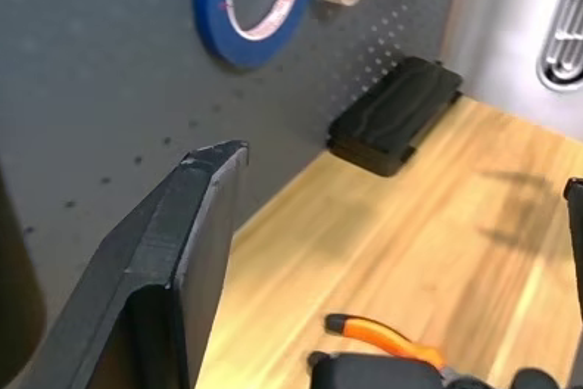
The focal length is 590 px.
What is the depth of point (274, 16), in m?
0.399
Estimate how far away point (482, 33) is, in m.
1.005
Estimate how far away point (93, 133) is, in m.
0.299
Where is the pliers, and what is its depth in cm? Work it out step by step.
Position in the image: (384, 336)
Edges: (326, 318), (443, 358)
Span in the image = √((443 − 326)² + (358 − 318)²) = 124 px
True span ≈ 9.1 cm
Depth = focal length × true span ÷ span in the image = 590 × 9.1 ÷ 124 = 43.3 cm
